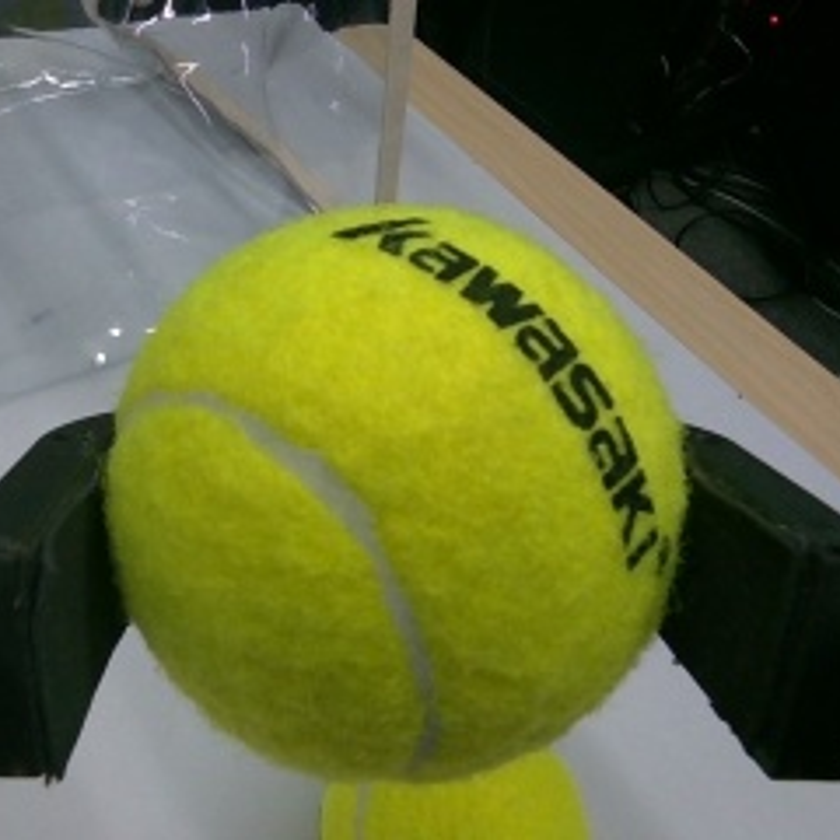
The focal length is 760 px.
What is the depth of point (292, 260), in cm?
7.6
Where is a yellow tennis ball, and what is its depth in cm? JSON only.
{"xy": [397, 488], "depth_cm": 6.5}
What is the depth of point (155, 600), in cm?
7.8
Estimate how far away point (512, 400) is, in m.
0.07
